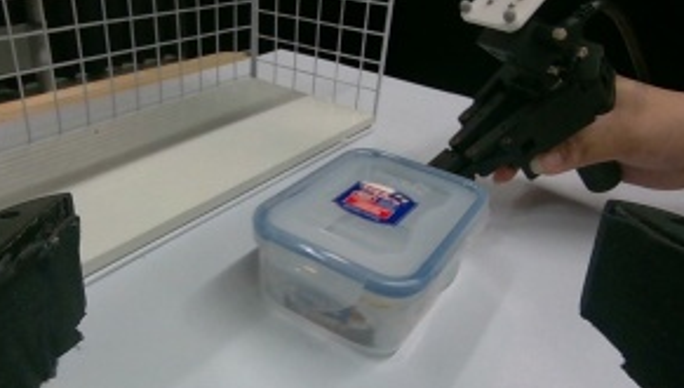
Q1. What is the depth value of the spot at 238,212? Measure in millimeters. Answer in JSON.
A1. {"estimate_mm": 343}

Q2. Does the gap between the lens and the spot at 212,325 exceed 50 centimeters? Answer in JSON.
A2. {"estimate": false}

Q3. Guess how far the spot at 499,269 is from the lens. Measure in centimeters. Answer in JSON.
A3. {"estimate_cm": 32.5}

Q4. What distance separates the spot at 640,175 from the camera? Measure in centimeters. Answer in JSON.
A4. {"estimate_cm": 36.7}

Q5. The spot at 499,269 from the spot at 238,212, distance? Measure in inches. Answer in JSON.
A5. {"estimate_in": 6.7}

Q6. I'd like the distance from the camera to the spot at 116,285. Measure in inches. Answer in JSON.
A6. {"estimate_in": 10.4}

